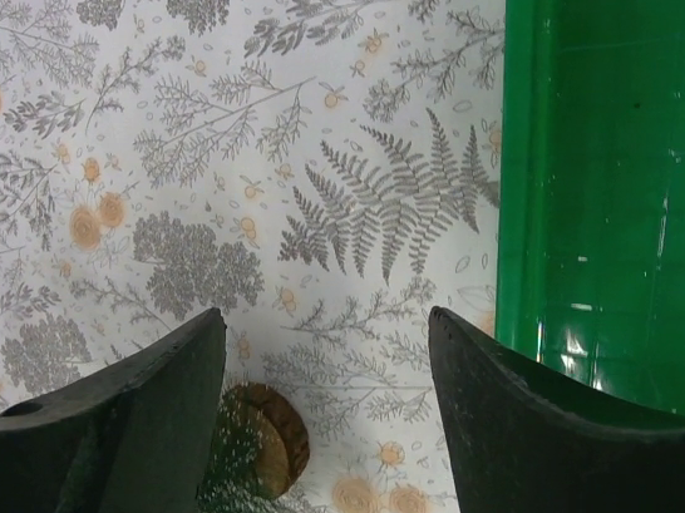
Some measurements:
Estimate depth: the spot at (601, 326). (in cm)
27.2cm, roughly.
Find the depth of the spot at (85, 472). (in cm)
Close to 6.4cm.
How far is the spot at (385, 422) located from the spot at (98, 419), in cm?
Estimated: 29.7cm.
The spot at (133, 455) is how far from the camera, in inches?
Maybe 3.1in.
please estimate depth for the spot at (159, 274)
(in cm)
Looks like 40.6cm.
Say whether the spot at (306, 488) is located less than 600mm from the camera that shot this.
Yes
